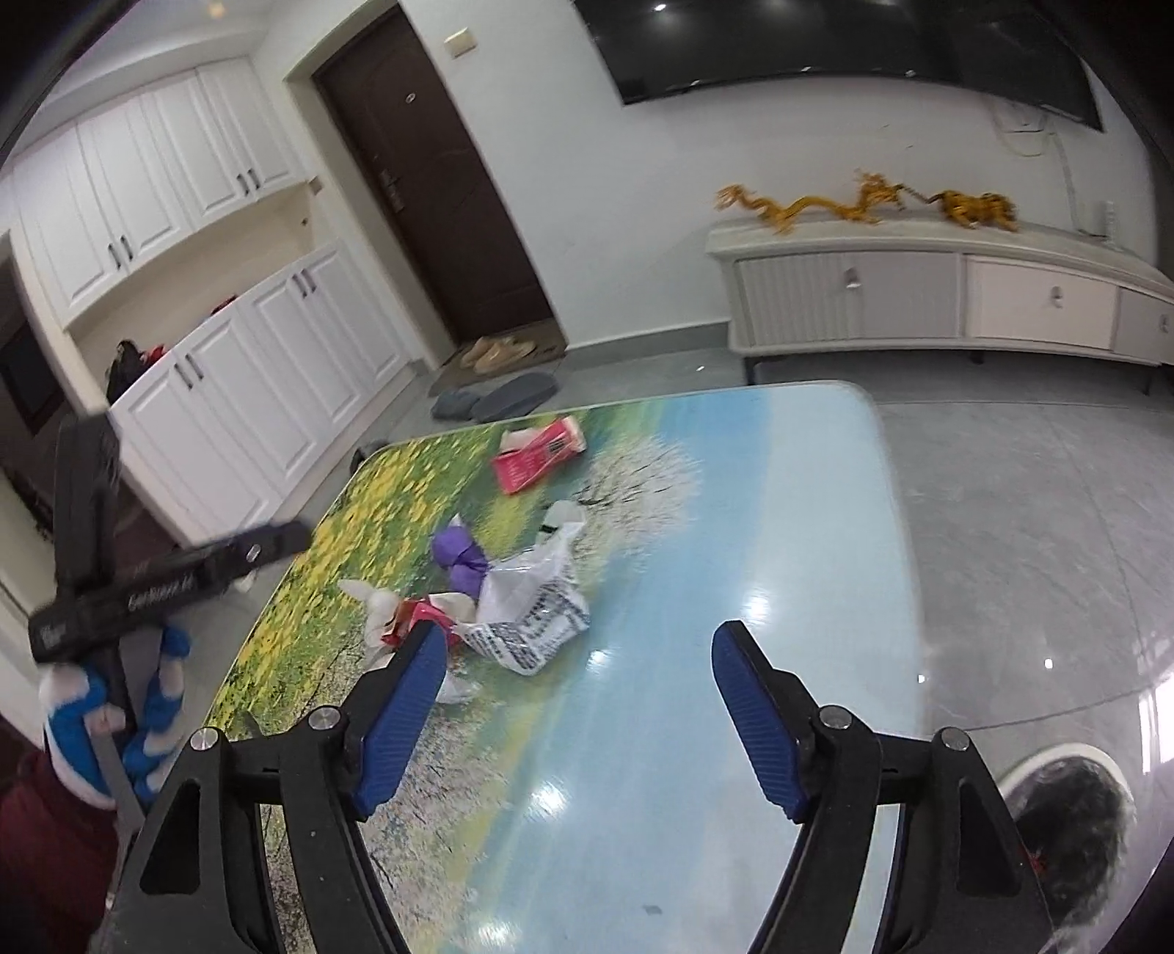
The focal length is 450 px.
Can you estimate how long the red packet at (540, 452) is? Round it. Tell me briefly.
Estimated 3 inches.
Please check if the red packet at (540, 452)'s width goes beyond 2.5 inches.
no
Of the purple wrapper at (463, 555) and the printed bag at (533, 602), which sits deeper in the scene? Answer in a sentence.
The purple wrapper is deeper.
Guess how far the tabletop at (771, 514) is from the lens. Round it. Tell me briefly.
10 inches.
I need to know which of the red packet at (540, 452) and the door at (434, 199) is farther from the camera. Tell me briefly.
The door, by depth.
